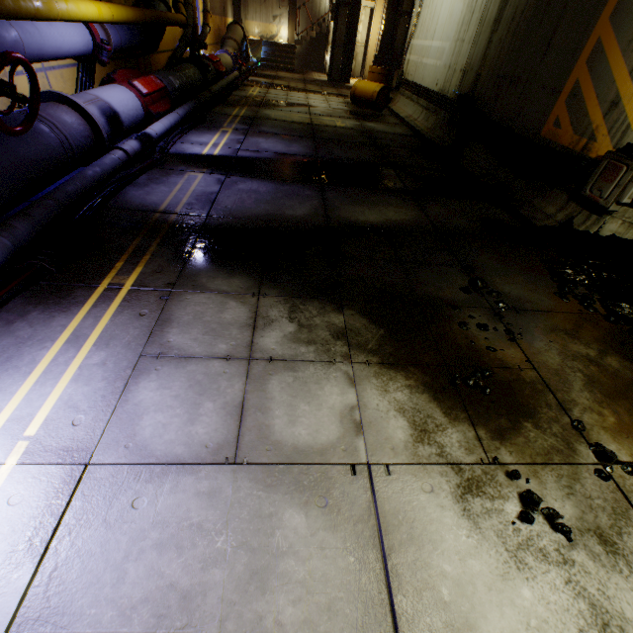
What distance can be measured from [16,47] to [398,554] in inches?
243

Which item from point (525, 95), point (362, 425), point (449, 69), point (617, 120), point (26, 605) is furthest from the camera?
point (449, 69)

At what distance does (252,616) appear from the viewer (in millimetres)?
1297

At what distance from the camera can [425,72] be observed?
10.1 meters

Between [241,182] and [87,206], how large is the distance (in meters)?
2.08

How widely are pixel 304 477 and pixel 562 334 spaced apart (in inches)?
107

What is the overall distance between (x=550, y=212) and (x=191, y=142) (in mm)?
6382

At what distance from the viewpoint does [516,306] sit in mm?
3174

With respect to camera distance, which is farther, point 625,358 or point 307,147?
point 307,147

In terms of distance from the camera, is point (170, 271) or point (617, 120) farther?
point (617, 120)

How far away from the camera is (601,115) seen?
431cm

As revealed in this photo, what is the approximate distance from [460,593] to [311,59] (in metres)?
27.6

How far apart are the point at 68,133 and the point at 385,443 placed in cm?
499

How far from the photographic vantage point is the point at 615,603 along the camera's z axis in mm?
1461

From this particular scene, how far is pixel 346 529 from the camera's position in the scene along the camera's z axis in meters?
1.56

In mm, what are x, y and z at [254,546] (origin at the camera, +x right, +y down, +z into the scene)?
(-288, 1070, 1473)

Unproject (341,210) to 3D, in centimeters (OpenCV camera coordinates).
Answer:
(36, -150, 447)

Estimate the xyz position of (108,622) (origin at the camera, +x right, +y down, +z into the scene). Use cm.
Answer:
(-82, 120, 124)

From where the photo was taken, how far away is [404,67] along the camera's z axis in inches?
480

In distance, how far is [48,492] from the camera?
1544mm

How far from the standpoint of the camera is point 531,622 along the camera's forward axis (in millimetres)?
1379

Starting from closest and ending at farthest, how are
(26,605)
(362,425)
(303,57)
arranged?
(26,605) → (362,425) → (303,57)
